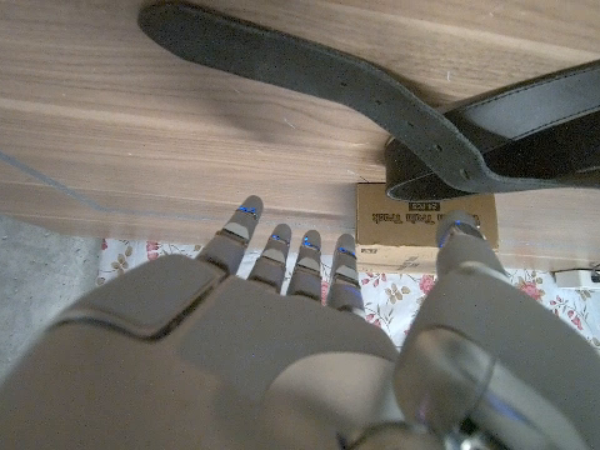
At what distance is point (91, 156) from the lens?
0.298 metres

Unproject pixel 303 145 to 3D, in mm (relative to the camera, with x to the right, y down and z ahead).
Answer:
(4, -63, 243)

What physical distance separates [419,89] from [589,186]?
128 millimetres

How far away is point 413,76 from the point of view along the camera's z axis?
0.523ft

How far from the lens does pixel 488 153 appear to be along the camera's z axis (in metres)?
0.178

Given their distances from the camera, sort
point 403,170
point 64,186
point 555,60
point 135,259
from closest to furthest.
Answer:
point 555,60 → point 403,170 → point 64,186 → point 135,259

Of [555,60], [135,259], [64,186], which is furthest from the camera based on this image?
[135,259]

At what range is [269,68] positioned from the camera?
0.163m

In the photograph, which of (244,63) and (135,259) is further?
(135,259)

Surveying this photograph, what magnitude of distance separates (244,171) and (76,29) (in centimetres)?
16.1

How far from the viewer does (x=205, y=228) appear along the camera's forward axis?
0.550 metres

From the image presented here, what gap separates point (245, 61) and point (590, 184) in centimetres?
22.7

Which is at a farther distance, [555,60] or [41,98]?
[41,98]

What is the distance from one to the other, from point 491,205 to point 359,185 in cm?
13.5

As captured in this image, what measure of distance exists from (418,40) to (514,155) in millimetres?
101

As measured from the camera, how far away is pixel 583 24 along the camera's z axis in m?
0.122

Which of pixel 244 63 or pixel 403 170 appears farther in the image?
pixel 403 170

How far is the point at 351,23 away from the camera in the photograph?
13.5 centimetres

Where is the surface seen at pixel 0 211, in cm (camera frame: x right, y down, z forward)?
(-52.7, -2.0, 53.5)

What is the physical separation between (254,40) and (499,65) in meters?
0.132

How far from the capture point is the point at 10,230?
578 millimetres

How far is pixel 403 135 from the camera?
7.16 inches

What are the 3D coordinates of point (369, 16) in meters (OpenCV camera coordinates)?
(0.033, -0.090, 0.131)
